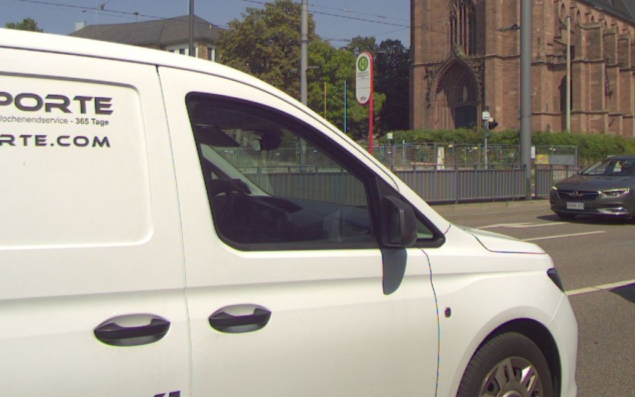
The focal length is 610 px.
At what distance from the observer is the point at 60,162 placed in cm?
162

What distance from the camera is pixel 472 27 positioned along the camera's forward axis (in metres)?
71.1

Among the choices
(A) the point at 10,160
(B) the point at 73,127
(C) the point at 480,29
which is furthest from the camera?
(C) the point at 480,29

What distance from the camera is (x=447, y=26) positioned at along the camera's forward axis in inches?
2914

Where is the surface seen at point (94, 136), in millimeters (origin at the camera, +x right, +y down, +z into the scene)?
(-659, -173, 1712)

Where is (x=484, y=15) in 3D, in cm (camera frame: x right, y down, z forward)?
(1817, -1952, 6808)

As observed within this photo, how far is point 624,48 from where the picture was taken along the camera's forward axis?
80713 mm

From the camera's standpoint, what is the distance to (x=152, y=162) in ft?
5.94

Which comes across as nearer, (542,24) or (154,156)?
(154,156)

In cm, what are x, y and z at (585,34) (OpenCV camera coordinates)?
(3072, -1851, 7345)

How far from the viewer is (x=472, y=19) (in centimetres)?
7066

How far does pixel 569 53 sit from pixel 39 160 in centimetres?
7908

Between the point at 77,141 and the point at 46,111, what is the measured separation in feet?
0.40

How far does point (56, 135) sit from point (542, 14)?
80.3 m

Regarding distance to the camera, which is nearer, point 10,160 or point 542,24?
point 10,160

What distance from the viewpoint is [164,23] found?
74.9 inches

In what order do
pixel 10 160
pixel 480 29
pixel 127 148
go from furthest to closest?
1. pixel 480 29
2. pixel 127 148
3. pixel 10 160

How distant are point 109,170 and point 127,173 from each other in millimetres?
98

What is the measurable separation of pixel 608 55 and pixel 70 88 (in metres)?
84.7

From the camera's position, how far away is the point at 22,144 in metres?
1.60

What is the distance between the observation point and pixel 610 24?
76848mm

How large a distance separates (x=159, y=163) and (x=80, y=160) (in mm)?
255

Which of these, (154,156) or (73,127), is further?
(154,156)
